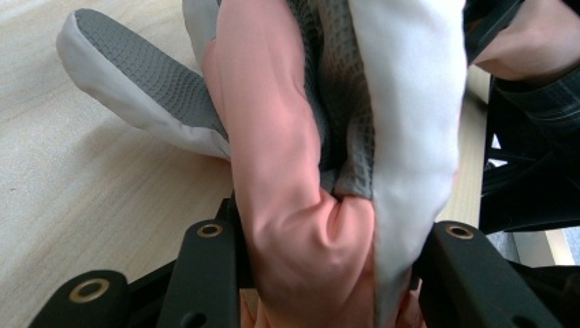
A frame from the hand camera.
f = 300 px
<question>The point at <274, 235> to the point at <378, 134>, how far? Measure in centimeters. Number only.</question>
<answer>3.3</answer>
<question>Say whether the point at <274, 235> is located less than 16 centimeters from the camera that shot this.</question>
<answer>yes</answer>
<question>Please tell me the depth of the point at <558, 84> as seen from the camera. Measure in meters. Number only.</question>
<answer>0.216</answer>
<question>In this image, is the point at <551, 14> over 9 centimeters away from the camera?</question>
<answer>yes</answer>
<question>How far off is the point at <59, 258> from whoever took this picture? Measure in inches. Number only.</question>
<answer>4.0</answer>
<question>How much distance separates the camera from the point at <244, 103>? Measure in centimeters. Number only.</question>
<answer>6.6</answer>
